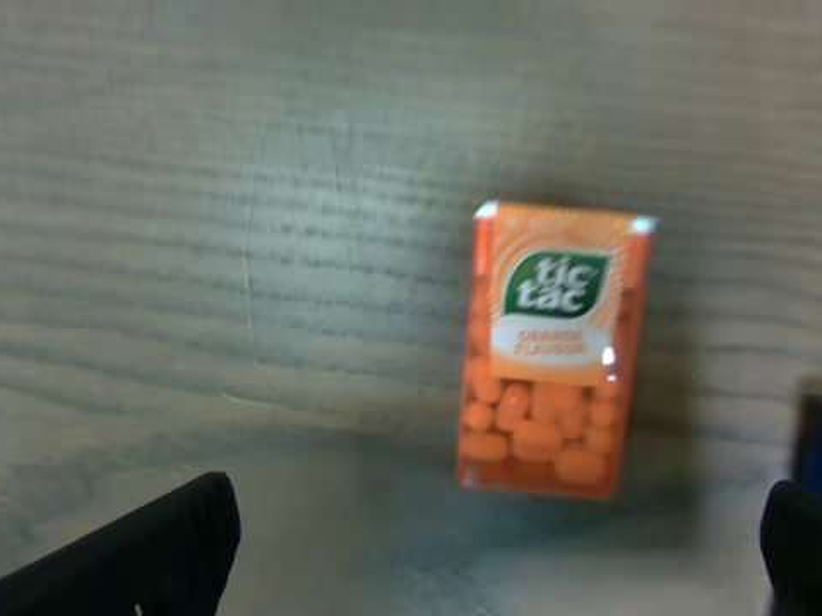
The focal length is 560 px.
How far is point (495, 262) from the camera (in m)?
0.111
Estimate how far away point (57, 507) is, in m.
0.138
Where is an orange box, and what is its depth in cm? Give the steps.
Location: (559, 257)
Edge pixels: (541, 492), (566, 209)
Size in pixels = √((566 − 541)² + (492 − 209)²) = 284 px
Physical size ≈ 6.0 cm
Depth = focal length × physical size ÷ size in pixels = 560 × 6.0 ÷ 284 = 11.8 cm
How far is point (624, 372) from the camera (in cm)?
11.7
